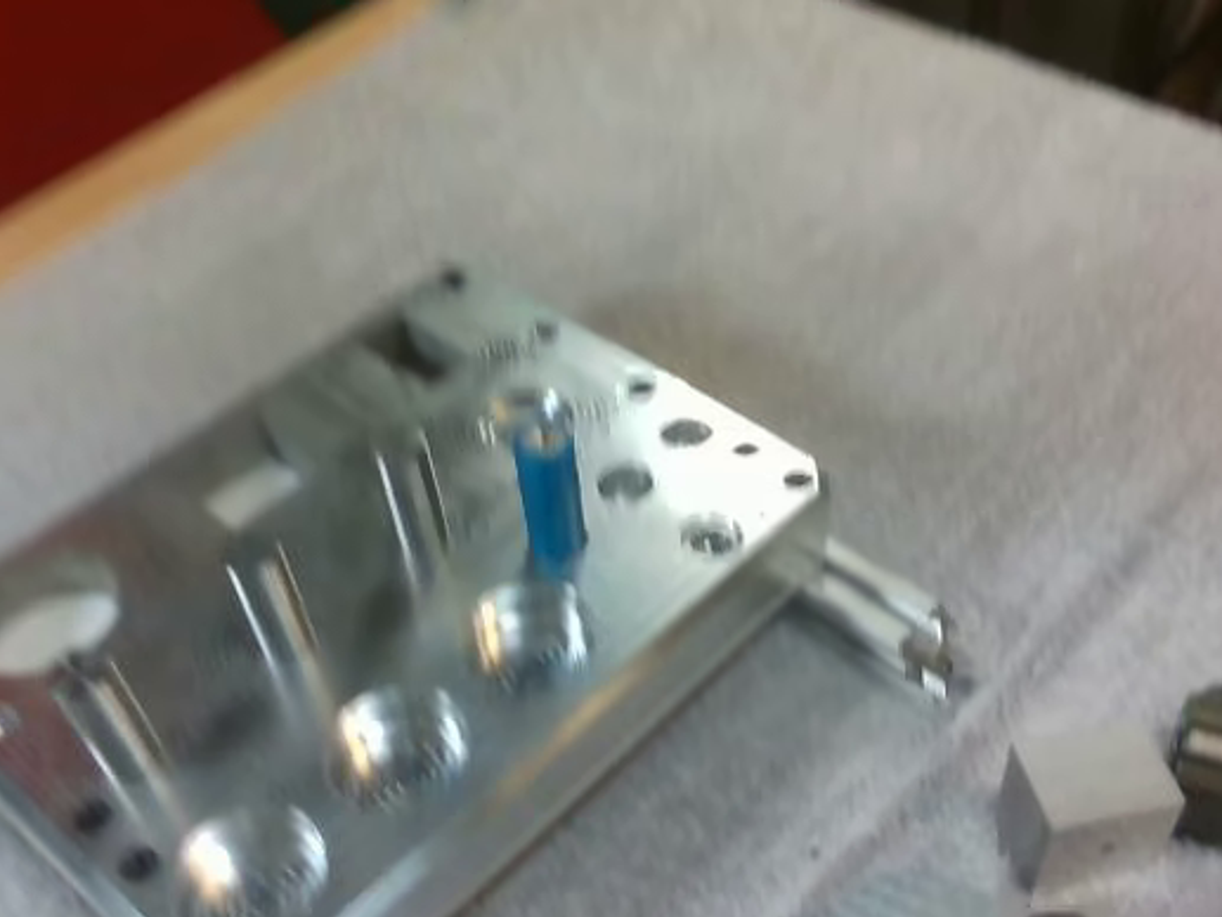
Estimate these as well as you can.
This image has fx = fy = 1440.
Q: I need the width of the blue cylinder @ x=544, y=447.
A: Around 17mm, I'd say.
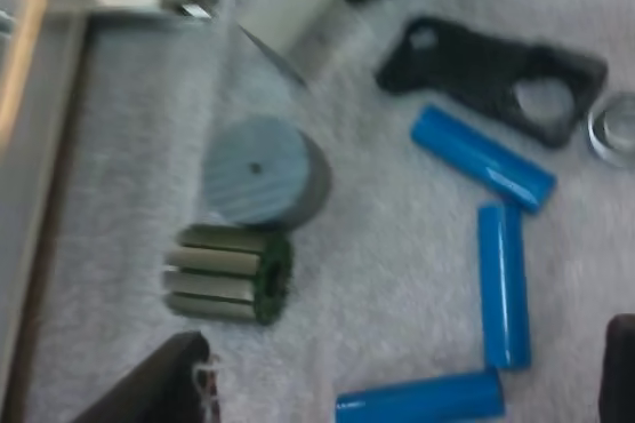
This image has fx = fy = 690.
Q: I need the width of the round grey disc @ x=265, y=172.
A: Around 53mm, I'd say.
